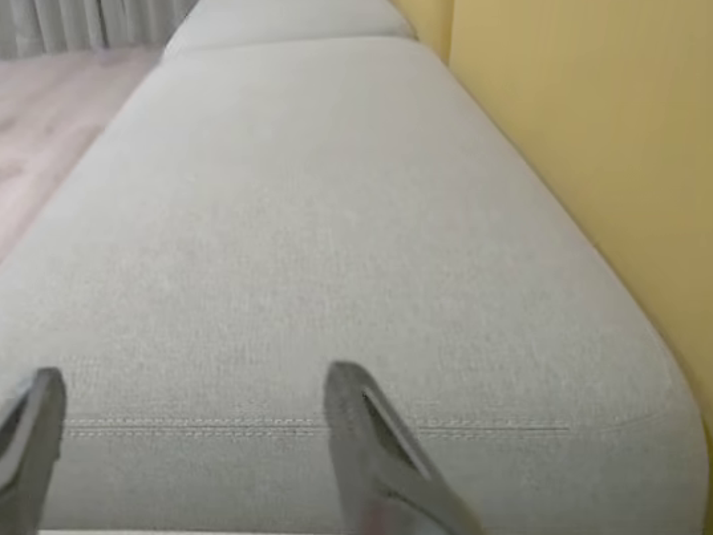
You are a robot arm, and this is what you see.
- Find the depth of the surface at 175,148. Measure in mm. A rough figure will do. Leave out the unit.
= 756
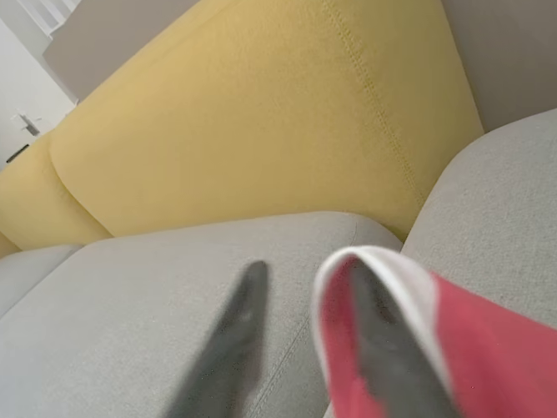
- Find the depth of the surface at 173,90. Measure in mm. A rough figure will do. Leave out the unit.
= 730
